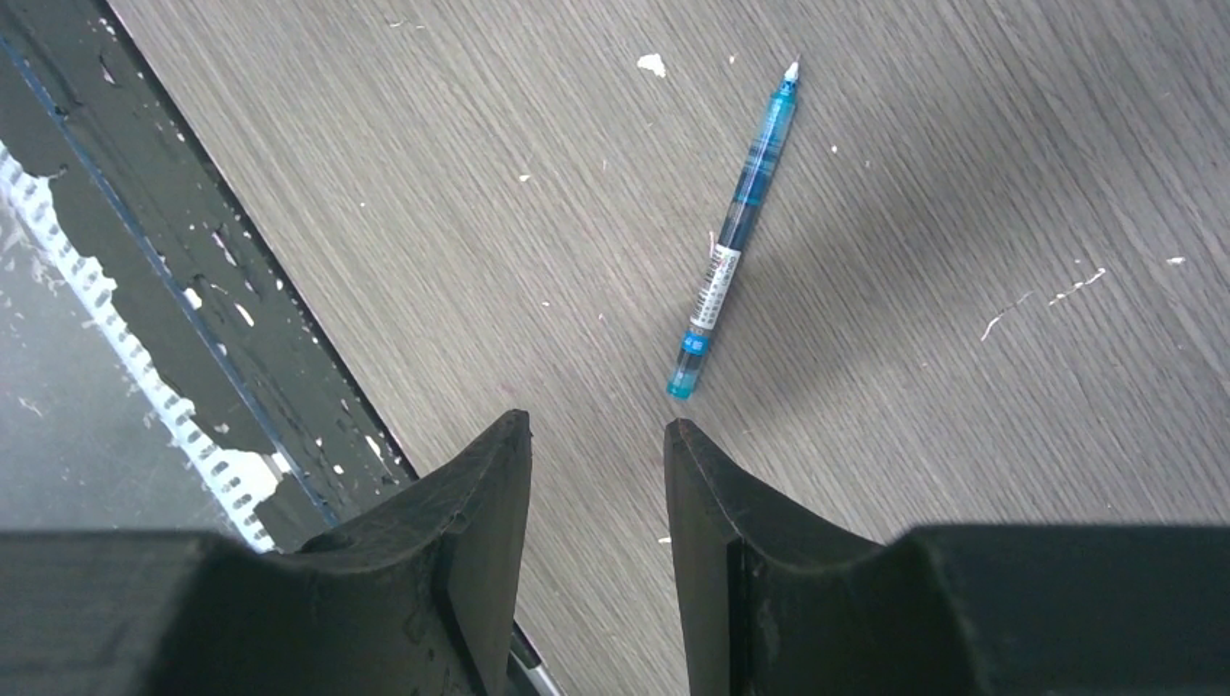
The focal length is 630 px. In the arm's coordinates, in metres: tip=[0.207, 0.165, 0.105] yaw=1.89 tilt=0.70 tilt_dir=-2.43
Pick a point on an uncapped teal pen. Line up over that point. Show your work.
Uncapped teal pen: pixel (737, 234)
Spot straight below the gripper: (677, 345)
Offset right in the image ≈ 0.022 m
Offset up in the image ≈ 0.043 m
Image right, in the arm's axes = (cos(yaw), sin(yaw)) = (cos(1.89), sin(1.89)) = (-0.314, 0.949)
Image up, in the arm's axes = (-sin(yaw), cos(yaw)) = (-0.949, -0.314)
Move = offset right · image right + offset up · image up = 0.022 · (-0.314, 0.949) + 0.043 · (-0.949, -0.314) = (-0.048, 0.007) m
Target = tip + move = (0.207, 0.165) + (-0.048, 0.007) = (0.159, 0.172) m
Distance to move = √((-0.048)² + 0.007²) = 0.049 m
Already lined up (within 0.02 m)? 0.049 ≥ 0.02, so no
